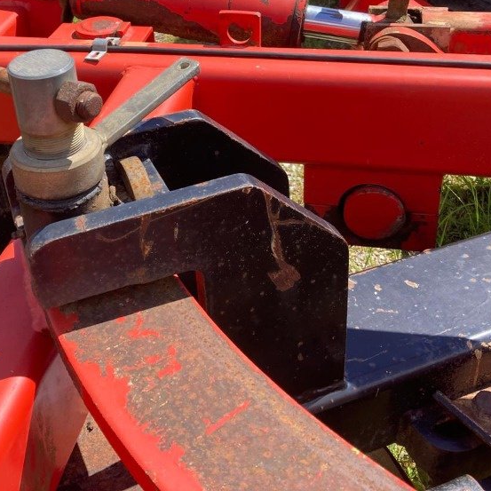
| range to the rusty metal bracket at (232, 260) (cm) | 134 |
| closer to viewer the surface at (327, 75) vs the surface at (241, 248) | surface at (241, 248) |
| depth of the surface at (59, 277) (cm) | 126 |
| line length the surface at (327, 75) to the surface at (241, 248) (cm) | 55 |
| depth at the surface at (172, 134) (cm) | 149 |
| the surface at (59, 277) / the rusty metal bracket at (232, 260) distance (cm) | 20 |
